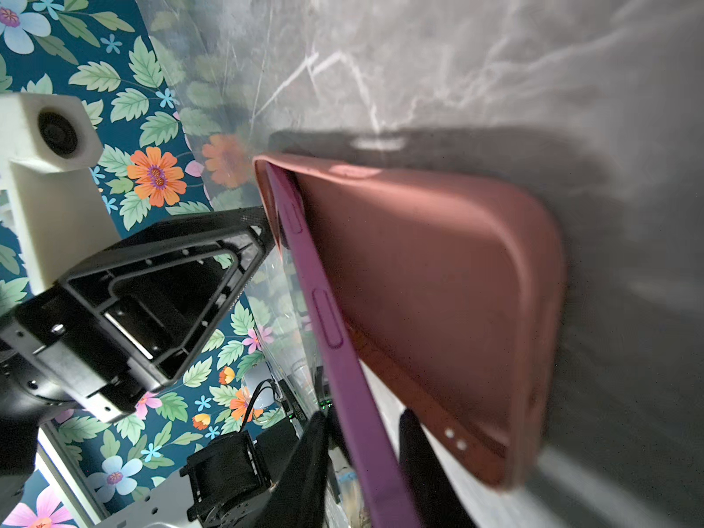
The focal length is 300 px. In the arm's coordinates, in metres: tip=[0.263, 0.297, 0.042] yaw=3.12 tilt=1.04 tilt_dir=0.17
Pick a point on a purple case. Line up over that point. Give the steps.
Purple case: pixel (387, 496)
Where the gripper would land: (403, 393)
Error right in the picture ~ 0.025 m (as if seen from straight overhead; perspective puts the point's pixel left of the landing spot)
Error up in the picture ~ 0.032 m (as if seen from straight overhead; perspective puts the point's pixel below the landing spot)
Picture right, in the arm's axes = (cos(yaw), sin(yaw)) = (cos(3.12), sin(3.12)) = (-1.000, 0.022)
Picture up, in the arm's axes = (-sin(yaw), cos(yaw)) = (-0.022, -1.000)
Move = error right * picture right + error up * picture up = 0.025 * (-1.000, 0.022) + 0.032 * (-0.022, -1.000) = (-0.026, -0.031) m
Goal = tip + move = (0.263, 0.297) + (-0.026, -0.031) = (0.237, 0.266) m
Length of the move = sqrt((-0.026)**2 + (-0.031)**2) = 0.040 m
Already lined up (within 0.02 m)? 0.040 >= 0.02, so no
